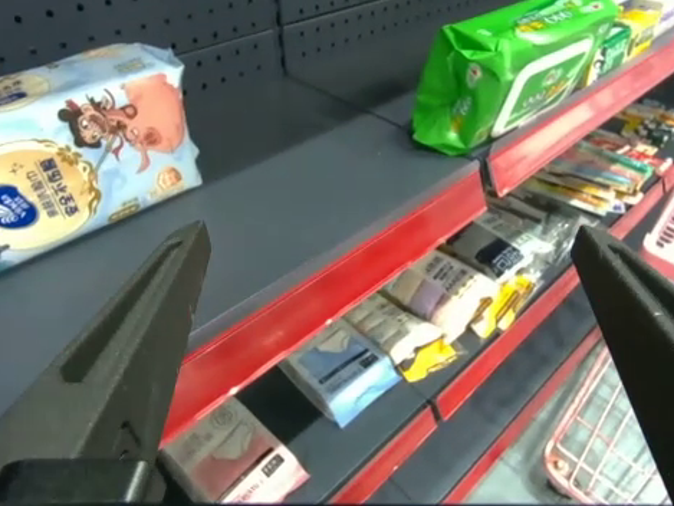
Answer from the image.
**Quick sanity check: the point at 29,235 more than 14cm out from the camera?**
yep

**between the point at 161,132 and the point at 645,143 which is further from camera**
point at 645,143

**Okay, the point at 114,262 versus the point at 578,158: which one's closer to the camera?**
point at 114,262

